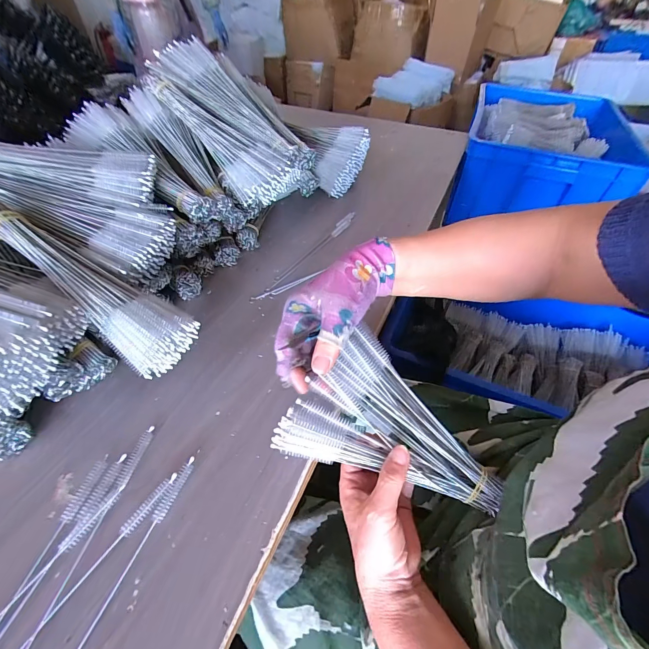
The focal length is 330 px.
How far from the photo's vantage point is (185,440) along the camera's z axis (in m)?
0.331

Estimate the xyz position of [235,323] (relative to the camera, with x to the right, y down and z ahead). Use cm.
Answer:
(-11.9, -0.2, 44.6)

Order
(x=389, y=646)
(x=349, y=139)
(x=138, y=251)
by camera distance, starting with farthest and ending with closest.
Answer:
(x=349, y=139)
(x=138, y=251)
(x=389, y=646)

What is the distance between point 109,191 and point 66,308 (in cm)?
16.1

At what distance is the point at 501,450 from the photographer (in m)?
0.370

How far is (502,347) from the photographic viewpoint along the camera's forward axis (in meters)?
0.826

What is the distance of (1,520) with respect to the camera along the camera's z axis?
0.283m

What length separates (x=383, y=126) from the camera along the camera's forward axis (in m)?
0.965

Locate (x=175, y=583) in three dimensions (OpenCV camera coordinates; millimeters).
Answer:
(-115, 200, 256)

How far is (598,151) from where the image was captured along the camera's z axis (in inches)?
32.96

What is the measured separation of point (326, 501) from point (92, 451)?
0.893ft

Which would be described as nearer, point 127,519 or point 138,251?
point 127,519

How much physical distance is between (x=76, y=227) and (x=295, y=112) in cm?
92.6

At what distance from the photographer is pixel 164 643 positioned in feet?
0.766

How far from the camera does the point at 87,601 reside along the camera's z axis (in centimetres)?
24.6

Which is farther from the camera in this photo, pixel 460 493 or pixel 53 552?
pixel 460 493

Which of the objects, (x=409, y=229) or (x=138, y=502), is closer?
(x=138, y=502)

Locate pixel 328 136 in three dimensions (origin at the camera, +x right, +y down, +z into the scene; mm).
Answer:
(9, -392, 689)

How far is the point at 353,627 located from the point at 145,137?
2.143 ft

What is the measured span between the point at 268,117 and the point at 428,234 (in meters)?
0.419

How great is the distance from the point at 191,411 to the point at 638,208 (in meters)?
0.418

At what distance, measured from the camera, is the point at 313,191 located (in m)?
0.657

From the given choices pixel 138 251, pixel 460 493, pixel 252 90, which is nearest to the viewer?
pixel 460 493
